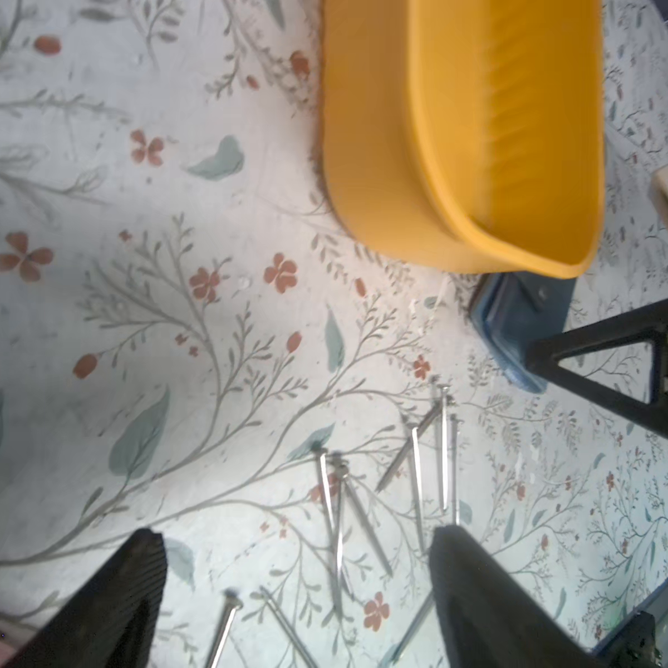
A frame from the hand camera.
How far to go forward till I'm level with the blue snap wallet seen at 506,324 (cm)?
about 16.0 cm
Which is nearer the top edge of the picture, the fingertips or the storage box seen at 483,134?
the storage box seen at 483,134
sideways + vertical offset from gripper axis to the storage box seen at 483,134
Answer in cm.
12.6 cm to the right; 8.7 cm up
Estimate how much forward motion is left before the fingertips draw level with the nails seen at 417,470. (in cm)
about 9.1 cm
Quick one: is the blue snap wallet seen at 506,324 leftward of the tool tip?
nope
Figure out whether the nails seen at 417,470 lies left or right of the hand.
right
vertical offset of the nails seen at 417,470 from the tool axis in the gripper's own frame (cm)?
6.9 cm down
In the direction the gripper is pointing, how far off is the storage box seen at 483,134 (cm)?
about 21.6 cm
